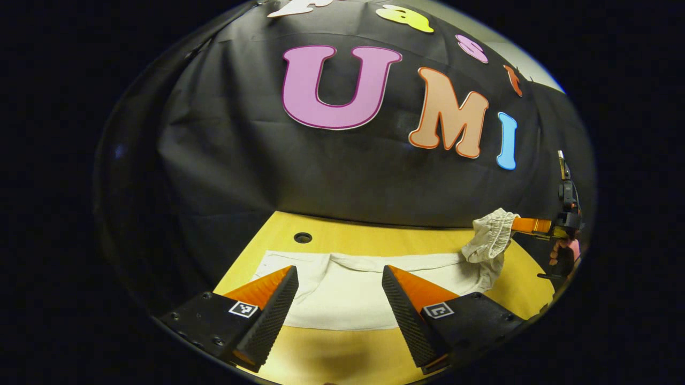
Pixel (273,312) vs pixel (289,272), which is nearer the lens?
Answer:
Pixel (273,312).
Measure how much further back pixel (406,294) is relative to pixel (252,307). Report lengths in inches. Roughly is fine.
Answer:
1 in.
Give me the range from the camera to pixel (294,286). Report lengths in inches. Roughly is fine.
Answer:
5 in.
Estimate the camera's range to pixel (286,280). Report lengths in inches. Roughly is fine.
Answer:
4 in.
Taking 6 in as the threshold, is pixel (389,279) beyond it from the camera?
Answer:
No.
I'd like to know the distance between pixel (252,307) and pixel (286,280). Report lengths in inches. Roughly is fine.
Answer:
2 in.
